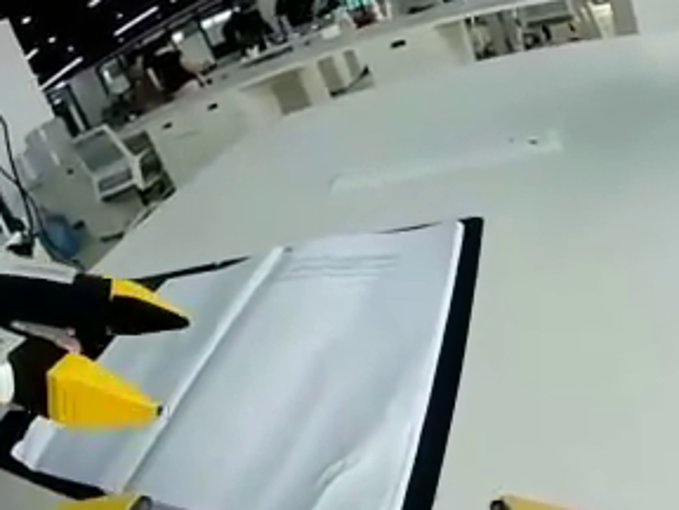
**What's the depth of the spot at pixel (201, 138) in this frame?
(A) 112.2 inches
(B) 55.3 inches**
A

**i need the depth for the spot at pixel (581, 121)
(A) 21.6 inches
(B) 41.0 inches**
A

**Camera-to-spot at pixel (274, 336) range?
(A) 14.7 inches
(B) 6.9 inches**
A

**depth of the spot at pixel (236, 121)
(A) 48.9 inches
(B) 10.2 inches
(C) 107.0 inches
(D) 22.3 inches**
C

